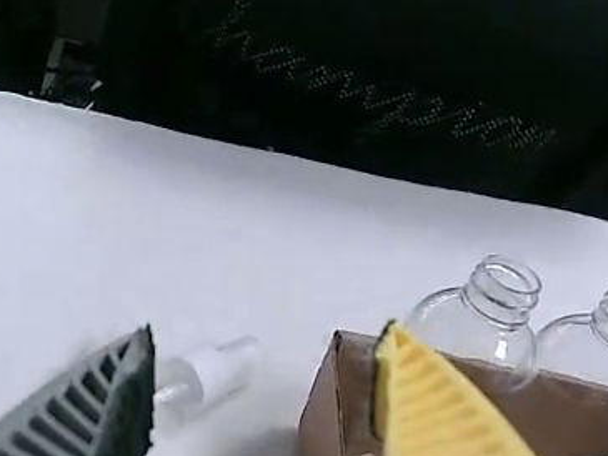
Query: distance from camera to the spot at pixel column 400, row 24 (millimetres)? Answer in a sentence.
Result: The distance from the camera to the spot at pixel column 400, row 24 is 543 millimetres.
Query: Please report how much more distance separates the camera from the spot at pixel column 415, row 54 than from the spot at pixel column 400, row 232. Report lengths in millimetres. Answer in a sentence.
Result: How much farther the spot at pixel column 415, row 54 is than the spot at pixel column 400, row 232 from the camera: 109 millimetres.
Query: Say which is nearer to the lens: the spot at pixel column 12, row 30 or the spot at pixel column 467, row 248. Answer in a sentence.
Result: Of the spot at pixel column 12, row 30 and the spot at pixel column 467, row 248, the shallower in depth is the spot at pixel column 467, row 248.
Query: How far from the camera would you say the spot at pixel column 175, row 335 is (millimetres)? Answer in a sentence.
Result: The camera depth at the spot at pixel column 175, row 335 is 328 millimetres.
